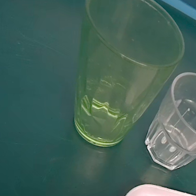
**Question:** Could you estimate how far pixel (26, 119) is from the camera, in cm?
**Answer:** ~31.8cm

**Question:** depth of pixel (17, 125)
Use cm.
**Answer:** ~31.3cm

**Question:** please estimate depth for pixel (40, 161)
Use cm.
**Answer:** ~29.5cm

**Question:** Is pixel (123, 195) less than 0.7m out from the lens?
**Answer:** yes

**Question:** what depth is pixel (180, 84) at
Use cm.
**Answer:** ~28.5cm

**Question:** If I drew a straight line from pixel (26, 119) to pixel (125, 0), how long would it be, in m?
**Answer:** ~0.151m

